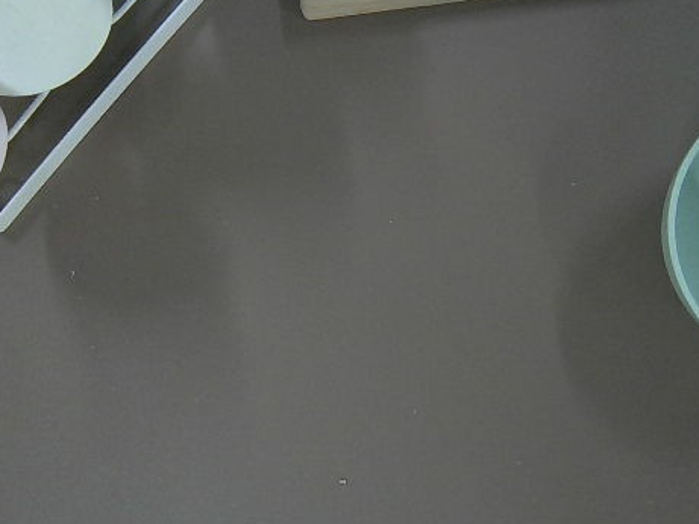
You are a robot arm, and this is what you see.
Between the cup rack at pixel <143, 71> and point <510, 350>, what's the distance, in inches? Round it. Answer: They're about 10 in apart.
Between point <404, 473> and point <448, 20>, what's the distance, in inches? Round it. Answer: They're about 10 in apart.
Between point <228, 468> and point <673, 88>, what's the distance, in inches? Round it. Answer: They're about 12 in apart.
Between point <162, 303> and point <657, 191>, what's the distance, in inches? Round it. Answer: They're about 11 in apart.
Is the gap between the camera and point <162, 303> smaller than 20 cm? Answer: Nope.
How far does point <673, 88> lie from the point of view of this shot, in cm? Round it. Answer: I'd estimate 37 cm.
